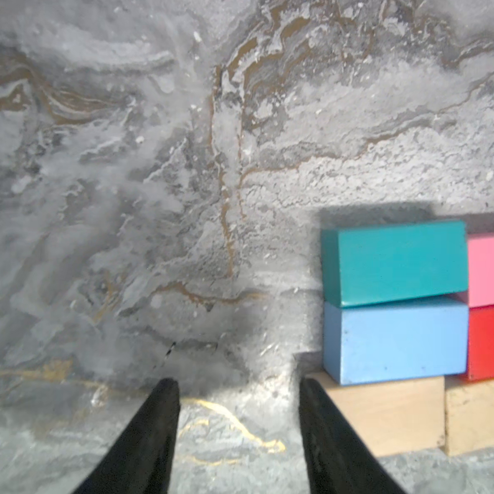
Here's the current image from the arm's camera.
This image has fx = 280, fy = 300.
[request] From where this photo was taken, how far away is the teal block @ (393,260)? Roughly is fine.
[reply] ~114mm
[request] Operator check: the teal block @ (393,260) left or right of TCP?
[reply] right
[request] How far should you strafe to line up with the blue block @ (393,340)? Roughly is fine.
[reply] right: 63mm
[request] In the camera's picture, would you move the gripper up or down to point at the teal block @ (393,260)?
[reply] up
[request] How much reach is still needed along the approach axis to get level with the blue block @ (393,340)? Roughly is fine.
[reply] ~22mm
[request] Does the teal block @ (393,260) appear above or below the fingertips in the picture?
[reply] above
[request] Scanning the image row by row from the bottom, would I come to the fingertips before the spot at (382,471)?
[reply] no
